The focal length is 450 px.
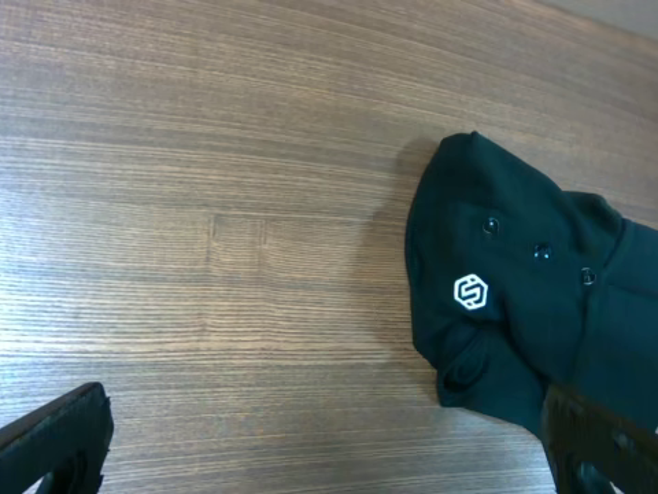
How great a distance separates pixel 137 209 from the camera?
295 mm

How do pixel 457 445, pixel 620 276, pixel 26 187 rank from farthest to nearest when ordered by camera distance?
pixel 457 445, pixel 620 276, pixel 26 187

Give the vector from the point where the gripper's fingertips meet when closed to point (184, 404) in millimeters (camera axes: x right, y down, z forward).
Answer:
(-90, 65, 183)

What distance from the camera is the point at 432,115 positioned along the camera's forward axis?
1.301 feet

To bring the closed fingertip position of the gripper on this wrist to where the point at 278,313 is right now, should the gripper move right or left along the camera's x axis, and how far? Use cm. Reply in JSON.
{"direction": "left", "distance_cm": 3.4}

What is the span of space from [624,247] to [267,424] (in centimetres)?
27.1

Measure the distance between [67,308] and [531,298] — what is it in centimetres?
30.1

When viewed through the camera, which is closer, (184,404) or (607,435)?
(607,435)

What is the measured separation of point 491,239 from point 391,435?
15.7cm

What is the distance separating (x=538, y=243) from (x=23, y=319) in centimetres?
33.2

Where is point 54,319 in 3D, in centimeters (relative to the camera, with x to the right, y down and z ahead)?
(-16.5, 4.3, 26.5)

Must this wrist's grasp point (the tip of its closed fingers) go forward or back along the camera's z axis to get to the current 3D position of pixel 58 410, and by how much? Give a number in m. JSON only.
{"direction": "back", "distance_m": 0.017}

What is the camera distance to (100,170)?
0.29 meters

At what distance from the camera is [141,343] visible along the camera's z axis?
0.28 meters

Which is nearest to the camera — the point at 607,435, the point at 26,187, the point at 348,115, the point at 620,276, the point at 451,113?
the point at 607,435

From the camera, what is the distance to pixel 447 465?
1.077 feet

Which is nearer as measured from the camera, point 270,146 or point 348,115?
point 270,146

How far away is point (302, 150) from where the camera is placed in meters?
0.35

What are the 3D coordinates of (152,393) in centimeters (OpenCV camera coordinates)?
(-10.9, 9.0, 27.4)

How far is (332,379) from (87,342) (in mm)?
160

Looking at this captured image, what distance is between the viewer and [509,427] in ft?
1.16

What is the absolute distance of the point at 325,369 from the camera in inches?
12.34

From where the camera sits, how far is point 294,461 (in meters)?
0.29

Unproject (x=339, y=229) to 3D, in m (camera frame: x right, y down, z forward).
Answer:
(0.008, -0.013, 0.341)

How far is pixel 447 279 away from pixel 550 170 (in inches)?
7.84

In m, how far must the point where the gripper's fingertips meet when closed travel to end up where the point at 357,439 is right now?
0.24
